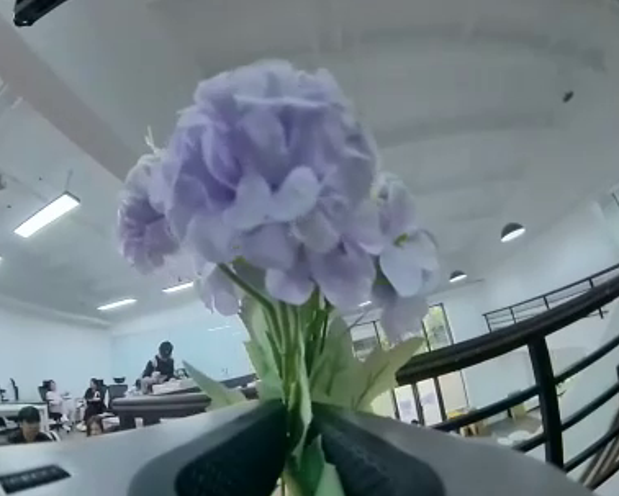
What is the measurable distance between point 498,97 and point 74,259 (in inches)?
305.28

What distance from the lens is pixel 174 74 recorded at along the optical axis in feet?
5.00

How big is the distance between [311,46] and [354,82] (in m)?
0.64

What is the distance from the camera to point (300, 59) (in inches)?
82.21

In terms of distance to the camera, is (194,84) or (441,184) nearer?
(194,84)

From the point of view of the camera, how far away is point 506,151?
3.82 metres

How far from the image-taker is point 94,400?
3.58m

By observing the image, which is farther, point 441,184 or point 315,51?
point 441,184

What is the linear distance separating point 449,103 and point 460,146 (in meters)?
1.01

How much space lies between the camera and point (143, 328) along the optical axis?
5.14 meters

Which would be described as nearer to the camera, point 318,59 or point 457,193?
point 318,59

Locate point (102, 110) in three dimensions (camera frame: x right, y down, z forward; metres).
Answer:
(-0.915, -0.647, 0.845)

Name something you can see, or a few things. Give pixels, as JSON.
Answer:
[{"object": "purple hydrangea", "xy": [274, 185]}]

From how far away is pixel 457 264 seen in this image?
6059 millimetres

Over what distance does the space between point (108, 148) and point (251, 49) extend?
5.343 ft

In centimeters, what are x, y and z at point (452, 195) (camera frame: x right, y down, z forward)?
(297.4, -112.9, 478.5)

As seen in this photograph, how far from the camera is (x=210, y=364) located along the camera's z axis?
15.527 feet

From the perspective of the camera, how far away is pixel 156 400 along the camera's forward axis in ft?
2.25
